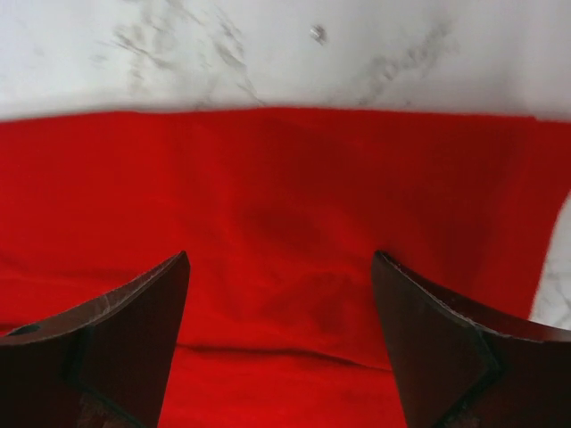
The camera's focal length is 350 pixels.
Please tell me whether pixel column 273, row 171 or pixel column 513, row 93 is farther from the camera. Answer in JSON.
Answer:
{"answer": "pixel column 273, row 171"}
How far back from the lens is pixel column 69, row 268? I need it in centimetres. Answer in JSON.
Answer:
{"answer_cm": 22.3}
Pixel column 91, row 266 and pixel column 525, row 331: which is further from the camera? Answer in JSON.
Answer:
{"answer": "pixel column 91, row 266"}
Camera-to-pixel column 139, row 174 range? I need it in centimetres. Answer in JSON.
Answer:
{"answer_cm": 17.9}
